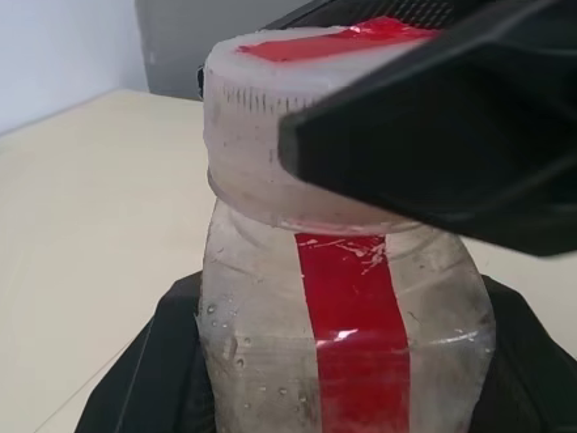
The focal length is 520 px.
* **camera range to the bottle seen at (342,377) (centimetres):** 6.2
* **measured depth of the surface at (449,414) (centimetres):** 6.6
* **lens-to-surface at (487,357) distance (centimetres):** 6.5
* **Euclidean distance the surface at (126,372) to the bottle seen at (342,377) (centimetres):** 2.7
* **the surface at (479,318)–the surface at (449,414) distance (centimetres):** 1.3
* **camera range to the surface at (212,323) (centimetres):** 6.6
* **the surface at (479,318) z-depth (centimetres):** 6.6
